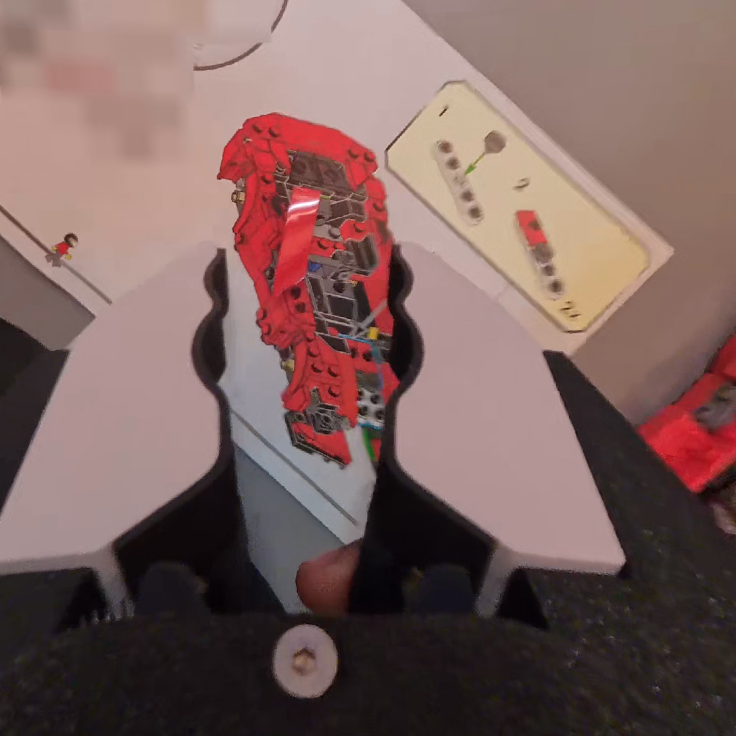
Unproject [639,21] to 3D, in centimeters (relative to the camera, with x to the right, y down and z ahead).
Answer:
(7.5, -9.8, 14.7)

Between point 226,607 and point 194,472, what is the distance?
0.105m

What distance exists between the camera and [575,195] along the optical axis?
0.513 ft

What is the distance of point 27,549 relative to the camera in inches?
2.48

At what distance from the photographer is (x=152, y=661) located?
53 millimetres

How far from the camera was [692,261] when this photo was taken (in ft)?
0.535

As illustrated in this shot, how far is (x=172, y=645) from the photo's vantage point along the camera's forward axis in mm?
54

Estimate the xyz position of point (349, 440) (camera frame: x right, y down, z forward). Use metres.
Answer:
(-0.007, 0.020, 0.168)

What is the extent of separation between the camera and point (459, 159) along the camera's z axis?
152mm

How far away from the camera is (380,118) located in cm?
14.7

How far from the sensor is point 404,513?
3.02 inches

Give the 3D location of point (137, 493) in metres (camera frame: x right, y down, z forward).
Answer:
(-0.030, 0.015, 0.069)

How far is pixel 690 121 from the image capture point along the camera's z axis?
0.154 meters
